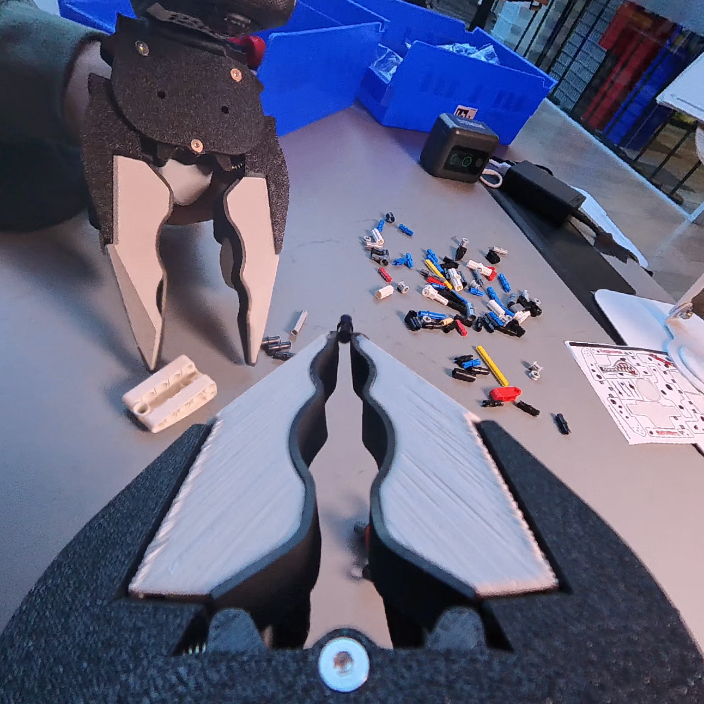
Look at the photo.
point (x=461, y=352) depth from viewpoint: 34.0 centimetres
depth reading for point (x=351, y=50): 52.1 centimetres
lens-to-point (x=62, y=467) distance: 19.2 centimetres
